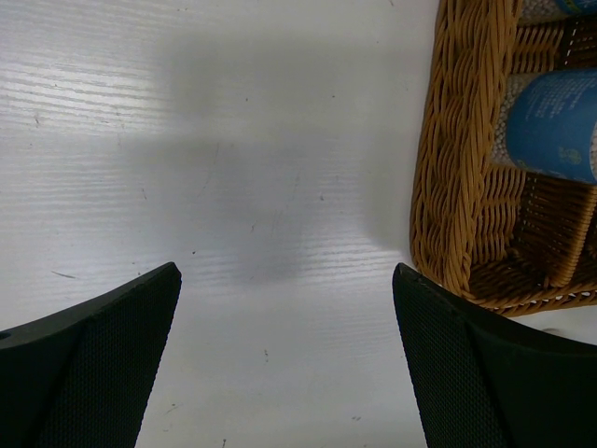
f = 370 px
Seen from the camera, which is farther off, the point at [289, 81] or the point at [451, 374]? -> the point at [289, 81]
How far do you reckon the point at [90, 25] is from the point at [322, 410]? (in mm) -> approx. 316 mm
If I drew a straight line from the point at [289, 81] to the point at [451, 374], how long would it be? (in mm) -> approx. 181 mm
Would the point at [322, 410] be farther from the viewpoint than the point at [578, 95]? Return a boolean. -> true
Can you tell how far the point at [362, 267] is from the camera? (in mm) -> approx. 277 mm
